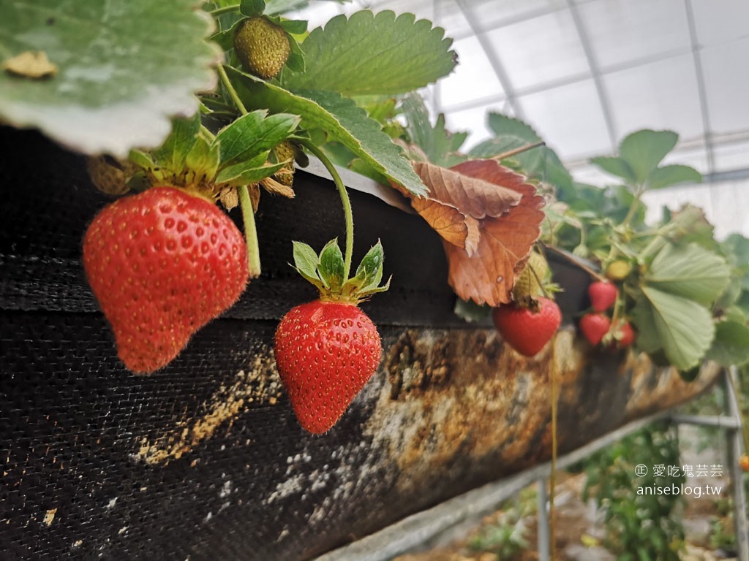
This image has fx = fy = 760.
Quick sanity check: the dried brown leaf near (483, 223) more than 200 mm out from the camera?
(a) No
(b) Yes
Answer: b
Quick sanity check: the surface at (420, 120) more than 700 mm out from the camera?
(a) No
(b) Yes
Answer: a
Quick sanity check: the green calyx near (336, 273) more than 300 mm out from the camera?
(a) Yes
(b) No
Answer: b
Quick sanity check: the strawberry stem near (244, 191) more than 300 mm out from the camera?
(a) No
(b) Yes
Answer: a
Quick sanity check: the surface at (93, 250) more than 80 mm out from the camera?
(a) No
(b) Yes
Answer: b
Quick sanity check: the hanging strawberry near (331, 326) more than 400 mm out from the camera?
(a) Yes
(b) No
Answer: b
